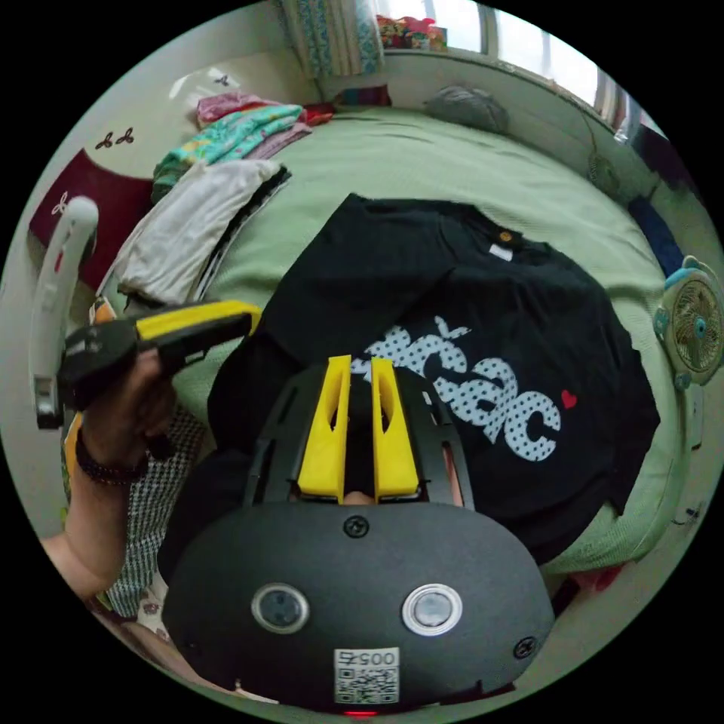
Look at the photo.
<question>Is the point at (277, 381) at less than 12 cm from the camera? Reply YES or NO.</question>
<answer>NO.</answer>
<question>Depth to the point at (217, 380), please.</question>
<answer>Along the camera's viewing axis, the point at (217, 380) is 23 cm out.</answer>
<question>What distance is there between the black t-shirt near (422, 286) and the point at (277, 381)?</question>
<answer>In the real scene, the black t-shirt near (422, 286) and the point at (277, 381) are separated by 20 cm, point to point.</answer>
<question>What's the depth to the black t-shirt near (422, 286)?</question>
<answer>The camera is separated from the black t-shirt near (422, 286) by 22 cm.</answer>
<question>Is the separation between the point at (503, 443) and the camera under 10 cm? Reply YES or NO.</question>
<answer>NO.</answer>
